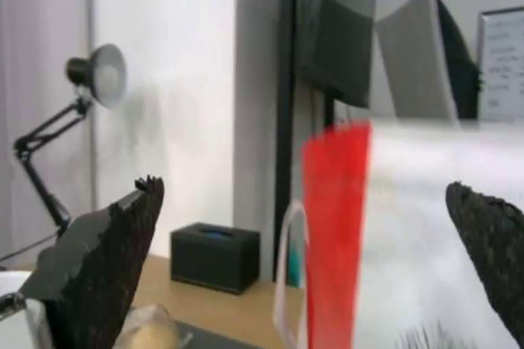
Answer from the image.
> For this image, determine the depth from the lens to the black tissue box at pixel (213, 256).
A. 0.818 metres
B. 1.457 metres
A
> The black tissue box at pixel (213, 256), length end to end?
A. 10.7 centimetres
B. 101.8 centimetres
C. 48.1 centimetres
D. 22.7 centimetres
D
